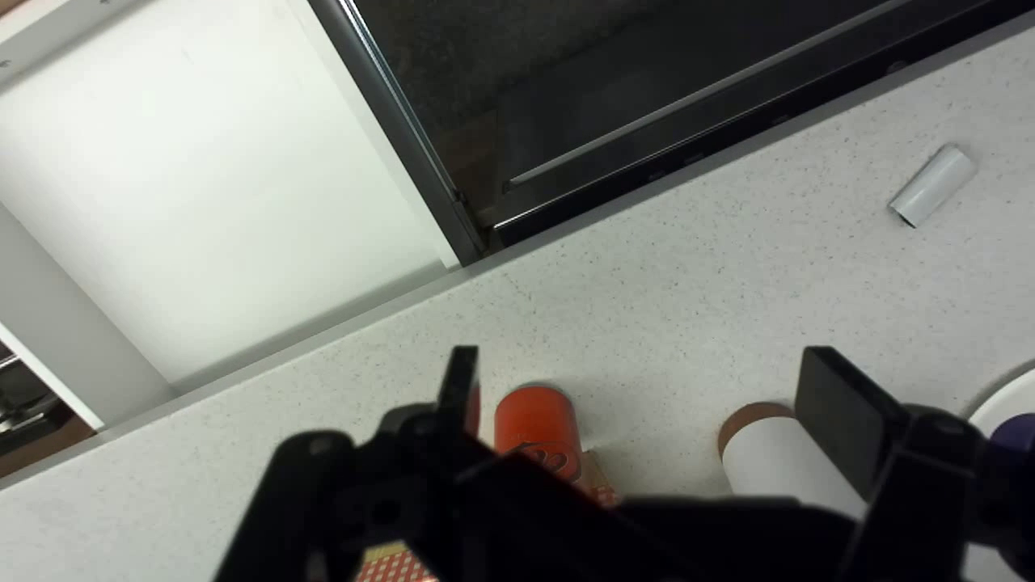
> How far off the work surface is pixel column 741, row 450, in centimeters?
3.9 cm.
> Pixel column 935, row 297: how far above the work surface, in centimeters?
0.0 cm.
